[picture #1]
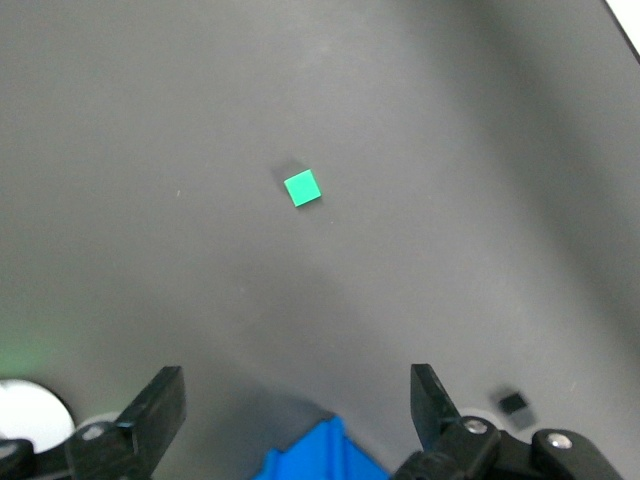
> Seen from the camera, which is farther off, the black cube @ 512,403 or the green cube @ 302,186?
the black cube
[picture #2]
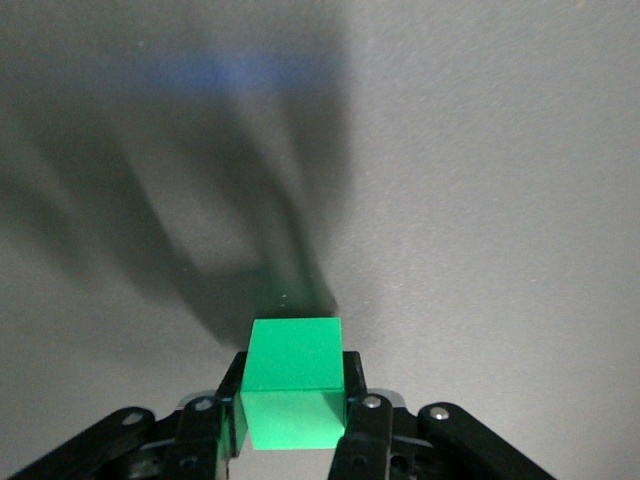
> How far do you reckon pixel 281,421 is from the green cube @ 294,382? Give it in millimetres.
roughly 17 mm
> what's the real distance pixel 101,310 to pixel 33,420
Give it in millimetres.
roughly 76 mm
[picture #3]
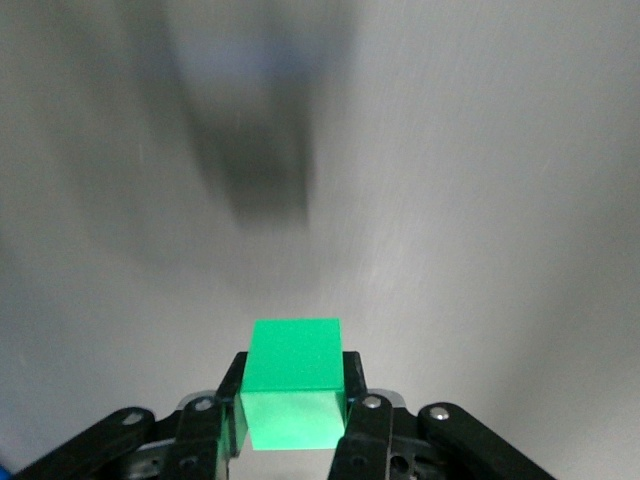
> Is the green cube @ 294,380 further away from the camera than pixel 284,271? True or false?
false
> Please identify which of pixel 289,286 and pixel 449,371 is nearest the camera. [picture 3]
pixel 289,286
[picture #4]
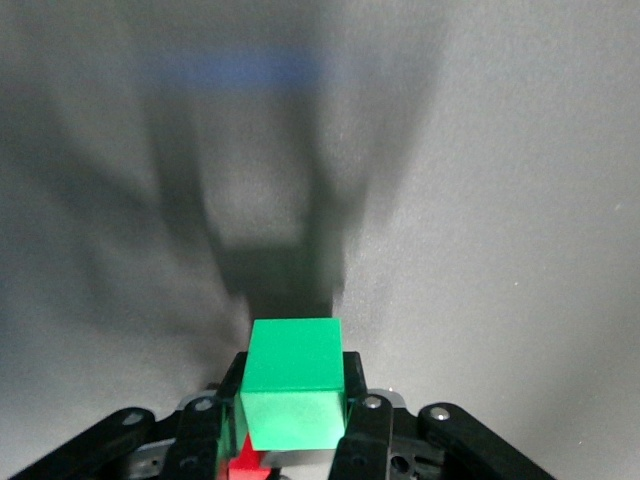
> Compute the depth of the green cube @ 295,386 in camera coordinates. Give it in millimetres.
roughly 126 mm
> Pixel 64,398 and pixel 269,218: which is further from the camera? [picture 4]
pixel 64,398
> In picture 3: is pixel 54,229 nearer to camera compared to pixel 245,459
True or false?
true
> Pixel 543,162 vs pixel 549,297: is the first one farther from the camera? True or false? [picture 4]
false
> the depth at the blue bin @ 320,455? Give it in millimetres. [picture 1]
roughly 535 mm
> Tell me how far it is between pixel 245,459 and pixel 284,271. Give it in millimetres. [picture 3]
roughly 228 mm
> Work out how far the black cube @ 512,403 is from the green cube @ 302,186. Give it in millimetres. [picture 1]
roughly 460 mm
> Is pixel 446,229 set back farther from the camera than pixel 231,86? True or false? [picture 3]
true
